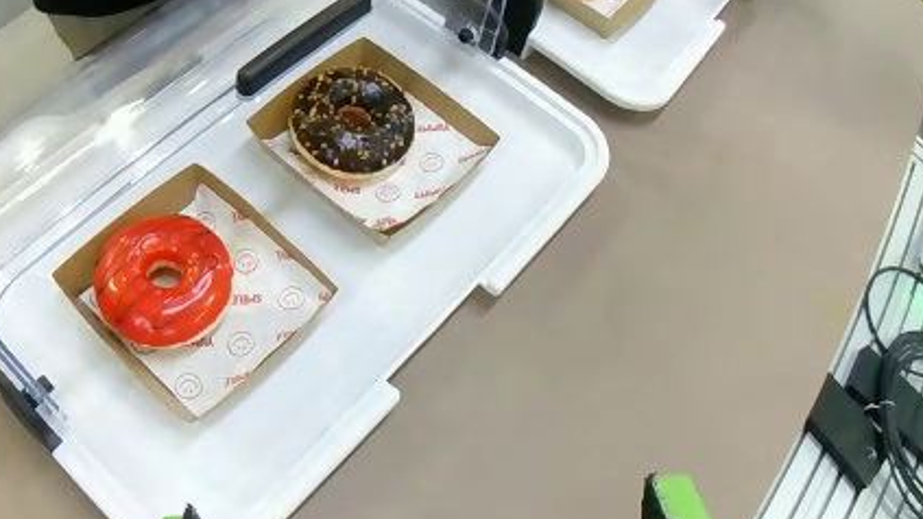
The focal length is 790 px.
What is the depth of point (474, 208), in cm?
57.6
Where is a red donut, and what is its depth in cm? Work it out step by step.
Location: (149, 312)
Edge pixels: (97, 295), (232, 268)
Size in pixels = sqrt((232 - 97)^2 + (295 - 268)^2) = 138 px
Real size: about 8.9 cm
Distance = focal length * real size / size in pixels = 790 * 8.9 / 138 = 50.9 cm
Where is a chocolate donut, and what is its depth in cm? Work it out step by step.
Location: (352, 118)
Edge pixels: (289, 123), (413, 123)
Size in pixels = 413 - 289 = 124 px
Real size: about 9.2 cm
Distance = focal length * real size / size in pixels = 790 * 9.2 / 124 = 58.6 cm
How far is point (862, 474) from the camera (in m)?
0.66
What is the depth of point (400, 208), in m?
0.57
